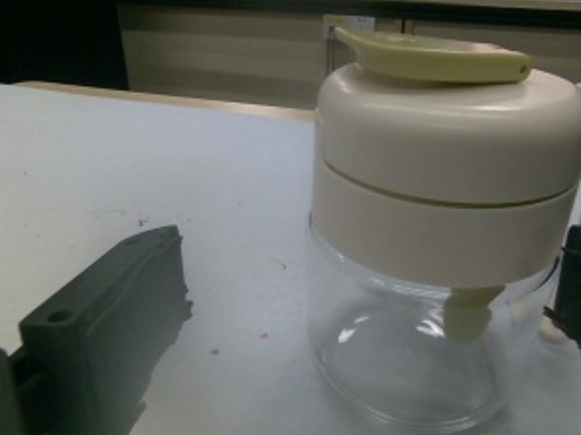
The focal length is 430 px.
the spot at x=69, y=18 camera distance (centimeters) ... 112.7
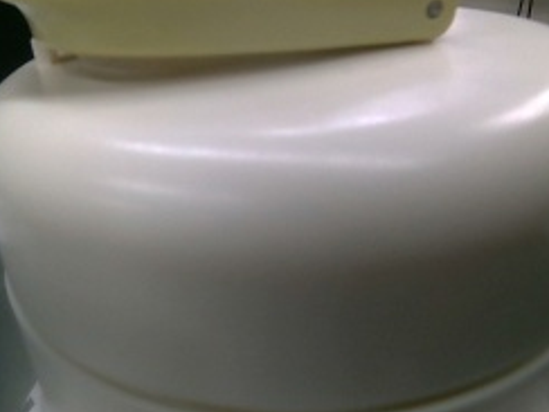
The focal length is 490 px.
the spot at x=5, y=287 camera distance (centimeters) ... 6.7
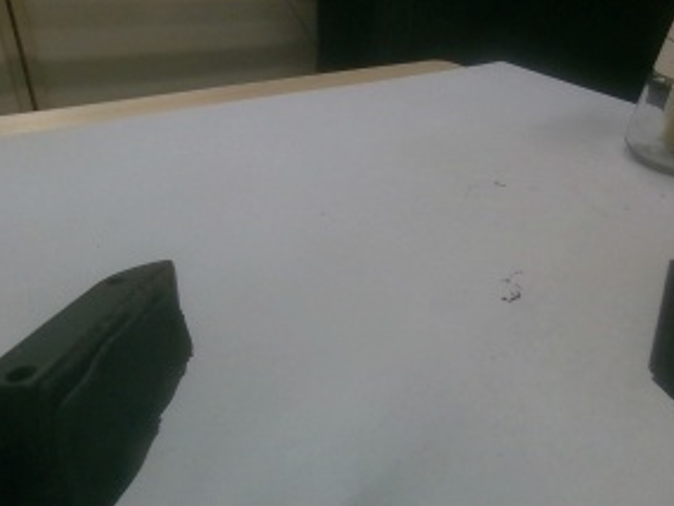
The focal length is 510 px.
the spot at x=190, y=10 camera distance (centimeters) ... 146.8
